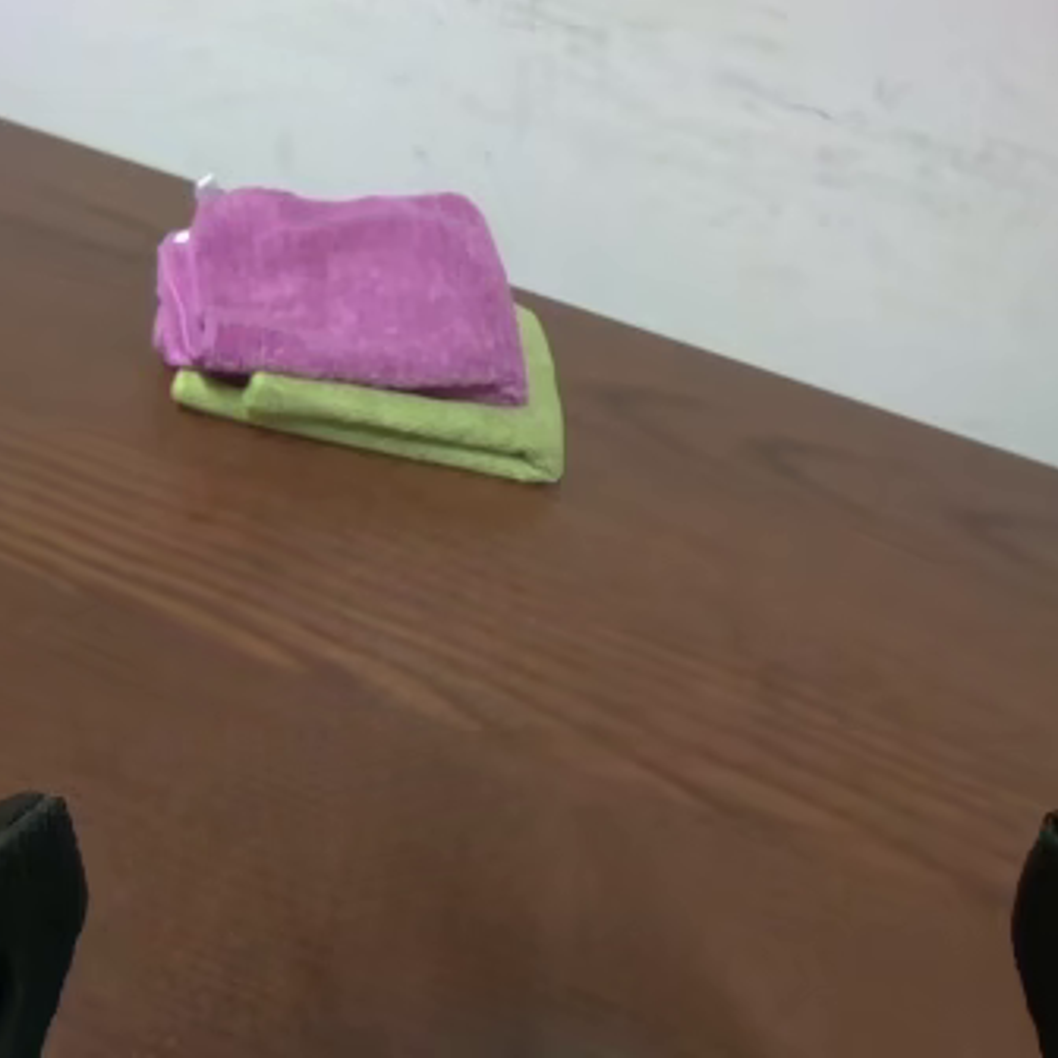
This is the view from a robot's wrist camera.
From end to end, how long is the purple cloth seen at (316, 288)? Tell me briefly. around 15.4 cm
Estimate the camera's range to the green towel seen at (483, 439). Answer in a sentence. I'd say 44.1 cm.
How far into the scene is the purple cloth seen at (316, 288), counting from the camera? Tell me briefly. Roughly 44.0 cm.
